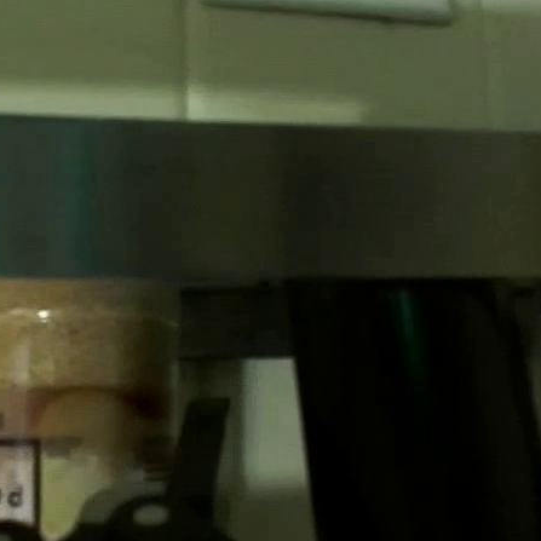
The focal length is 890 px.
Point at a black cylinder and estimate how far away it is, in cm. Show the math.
Location: (429, 459)
Opposite edges: (308, 474), (539, 441)
Apparent size = sqrt((539 - 308)^2 + (474 - 441)^2) = 233 px
Actual size: about 3.7 cm
Depth = focal length * actual size / apparent size = 890 * 3.7 / 233 = 14.1 cm
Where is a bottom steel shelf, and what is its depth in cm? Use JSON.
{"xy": [280, 197], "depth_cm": 13.4}
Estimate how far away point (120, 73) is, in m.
0.22
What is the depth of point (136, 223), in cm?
12.9
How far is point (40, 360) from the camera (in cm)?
15.9
